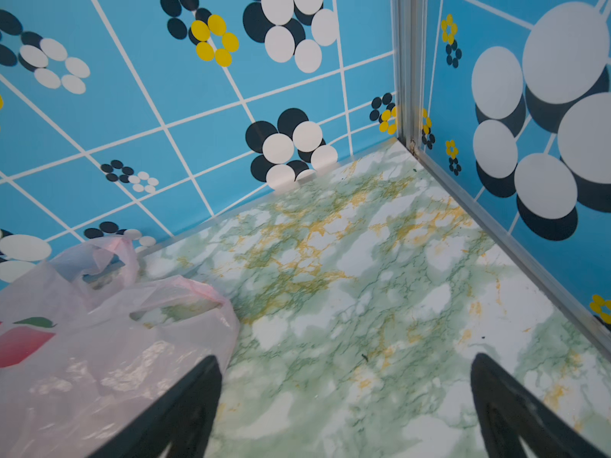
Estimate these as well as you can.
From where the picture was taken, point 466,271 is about 29.0 centimetres away.
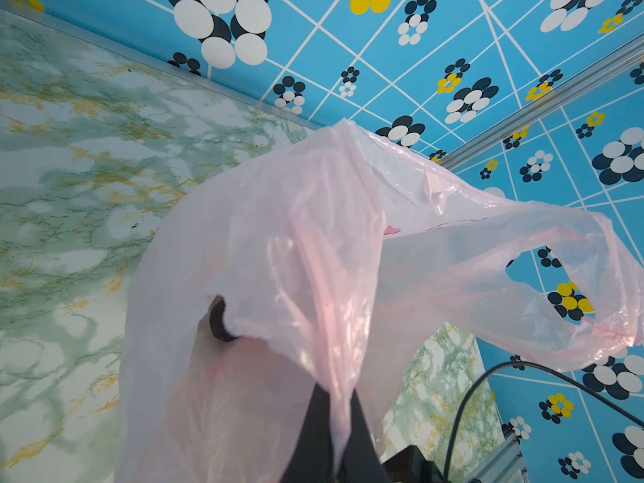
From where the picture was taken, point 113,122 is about 36.8 centimetres away.
